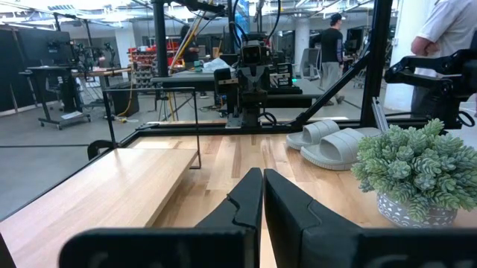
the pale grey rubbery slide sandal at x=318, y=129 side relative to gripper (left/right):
Right
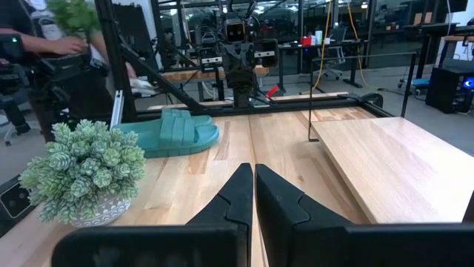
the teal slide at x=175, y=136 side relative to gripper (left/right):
Left
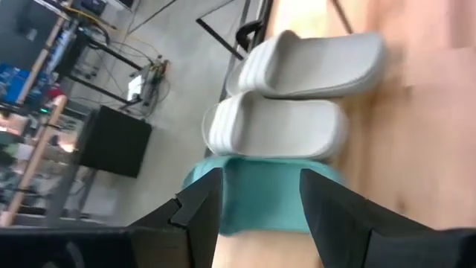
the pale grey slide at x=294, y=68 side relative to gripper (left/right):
Right
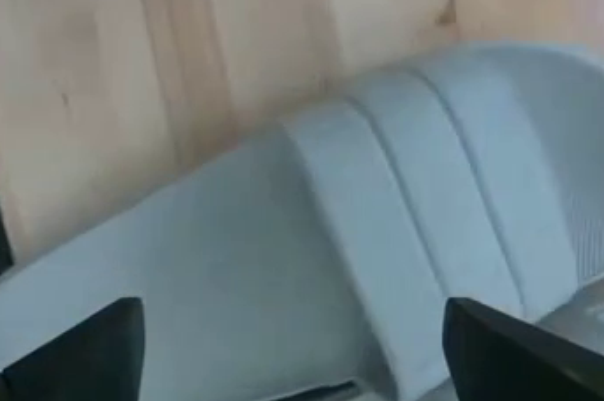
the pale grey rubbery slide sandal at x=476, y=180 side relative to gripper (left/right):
Right
